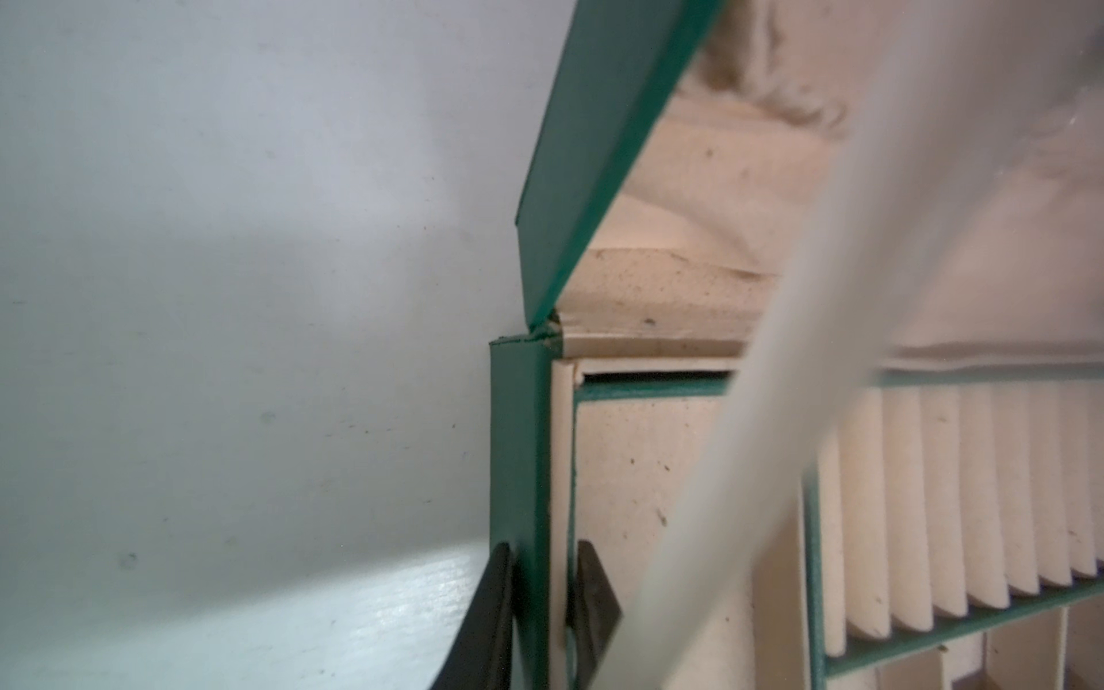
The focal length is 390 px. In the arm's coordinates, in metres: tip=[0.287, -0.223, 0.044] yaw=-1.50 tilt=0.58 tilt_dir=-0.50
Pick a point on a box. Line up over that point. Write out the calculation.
Box: pixel (926, 566)
Where the gripper would land: (509, 502)
Error right in the image ≈ 0.132 m
Error up in the image ≈ -0.021 m
Image right, in the arm's axes = (cos(yaw), sin(yaw)) = (cos(-1.50), sin(-1.50)) = (0.071, -0.997)
Image up, in the arm's axes = (-sin(yaw), cos(yaw)) = (0.997, 0.071)
Move = error right × image right + error up × image up = 0.132 × (0.071, -0.997) + (-0.021) × (0.997, 0.071) = (-0.012, -0.133) m
Goal = tip + move = (0.287, -0.223) + (-0.012, -0.133) = (0.275, -0.356) m
Length of the move = √((-0.012)² + (-0.133)²) = 0.134 m
Lined up already (within 0.02 m)? 0.134 ≥ 0.02, so no
